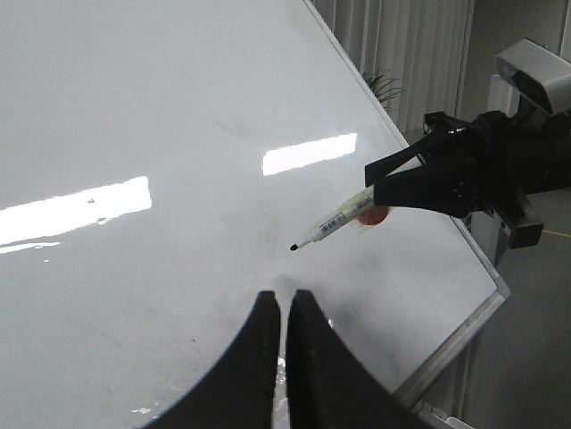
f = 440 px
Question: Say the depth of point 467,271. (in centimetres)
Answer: 61.4 cm.

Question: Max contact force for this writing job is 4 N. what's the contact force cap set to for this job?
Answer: 4 N

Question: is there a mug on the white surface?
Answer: No

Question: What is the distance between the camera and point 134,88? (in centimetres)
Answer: 40.7 cm.

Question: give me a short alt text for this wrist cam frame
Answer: Black robot gripper holding a marker by a whiteboard

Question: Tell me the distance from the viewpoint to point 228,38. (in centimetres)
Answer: 55.4 cm.

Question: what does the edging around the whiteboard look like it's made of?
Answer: Grey metal, probably aluminum

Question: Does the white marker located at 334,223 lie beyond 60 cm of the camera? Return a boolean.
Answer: False

